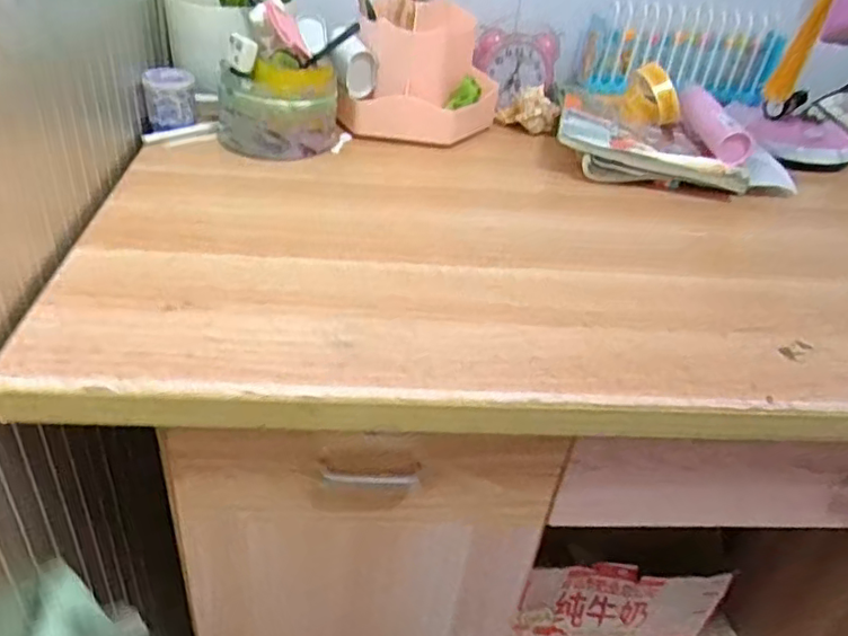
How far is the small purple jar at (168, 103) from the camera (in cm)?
69.5
